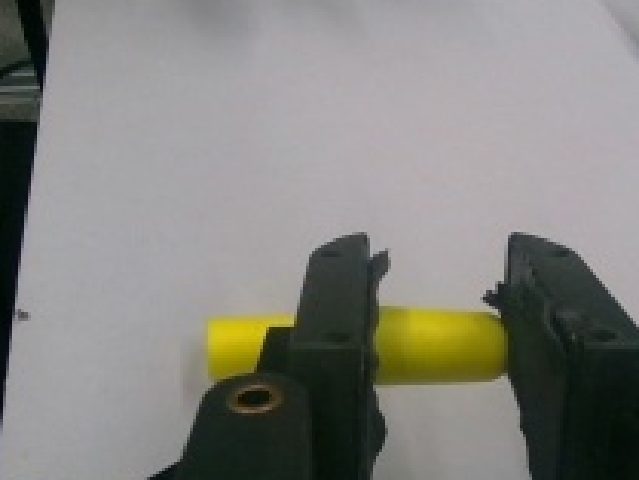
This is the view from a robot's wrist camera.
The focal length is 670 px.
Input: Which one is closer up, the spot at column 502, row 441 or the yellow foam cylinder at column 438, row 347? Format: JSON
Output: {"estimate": "yellow foam cylinder at column 438, row 347"}
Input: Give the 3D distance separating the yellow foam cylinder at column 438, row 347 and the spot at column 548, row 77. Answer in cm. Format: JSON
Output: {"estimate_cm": 15.3}
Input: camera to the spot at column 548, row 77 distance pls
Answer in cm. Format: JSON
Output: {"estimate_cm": 21.3}
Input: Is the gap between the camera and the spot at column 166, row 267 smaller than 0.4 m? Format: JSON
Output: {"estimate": true}
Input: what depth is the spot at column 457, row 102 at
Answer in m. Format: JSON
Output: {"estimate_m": 0.203}
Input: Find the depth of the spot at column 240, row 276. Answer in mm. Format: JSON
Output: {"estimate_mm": 157}
